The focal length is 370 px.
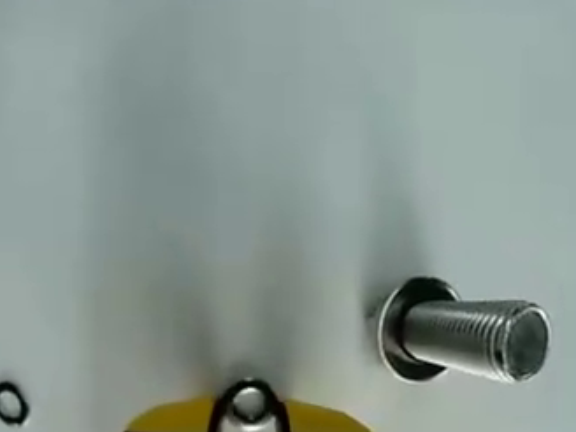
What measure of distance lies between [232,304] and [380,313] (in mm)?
50

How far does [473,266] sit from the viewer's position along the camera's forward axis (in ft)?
0.47

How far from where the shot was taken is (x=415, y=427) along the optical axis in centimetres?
12.4

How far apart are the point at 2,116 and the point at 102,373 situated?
0.390ft

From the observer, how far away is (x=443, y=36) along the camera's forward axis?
0.549ft

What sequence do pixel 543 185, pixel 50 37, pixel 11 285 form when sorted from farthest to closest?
pixel 543 185 → pixel 50 37 → pixel 11 285

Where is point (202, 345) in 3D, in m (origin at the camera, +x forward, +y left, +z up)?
(0.120, 0.028, -0.044)

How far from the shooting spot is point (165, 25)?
14.5 cm

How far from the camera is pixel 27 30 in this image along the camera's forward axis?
0.14 metres

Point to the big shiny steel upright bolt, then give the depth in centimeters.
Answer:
[469,336], 8.1 centimeters

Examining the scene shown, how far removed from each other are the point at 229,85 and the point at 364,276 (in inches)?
3.55

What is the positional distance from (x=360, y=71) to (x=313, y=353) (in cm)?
11.7

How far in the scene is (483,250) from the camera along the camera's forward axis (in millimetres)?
144

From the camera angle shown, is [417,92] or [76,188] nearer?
[76,188]

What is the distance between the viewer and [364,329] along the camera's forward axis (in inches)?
5.09

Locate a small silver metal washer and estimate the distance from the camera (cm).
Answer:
(252, 403), 11.7 cm

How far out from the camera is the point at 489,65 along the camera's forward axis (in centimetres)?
16.9

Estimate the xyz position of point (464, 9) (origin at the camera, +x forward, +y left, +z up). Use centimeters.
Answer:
(17.7, -10.7, 12.0)

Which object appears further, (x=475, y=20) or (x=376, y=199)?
(x=475, y=20)
